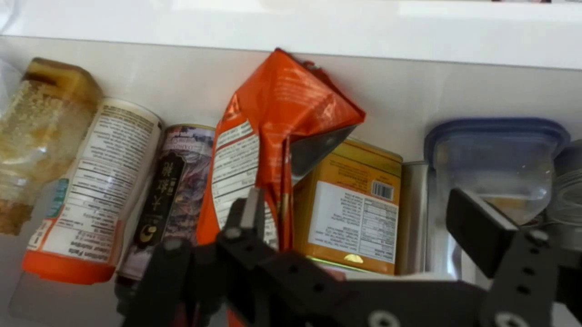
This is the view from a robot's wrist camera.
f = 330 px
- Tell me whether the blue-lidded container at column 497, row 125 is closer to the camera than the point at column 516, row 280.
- No
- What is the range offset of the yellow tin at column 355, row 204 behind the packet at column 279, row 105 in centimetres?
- 7.3cm
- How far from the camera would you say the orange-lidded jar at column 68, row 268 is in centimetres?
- 22.9cm
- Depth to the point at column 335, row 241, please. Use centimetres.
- 23.7cm
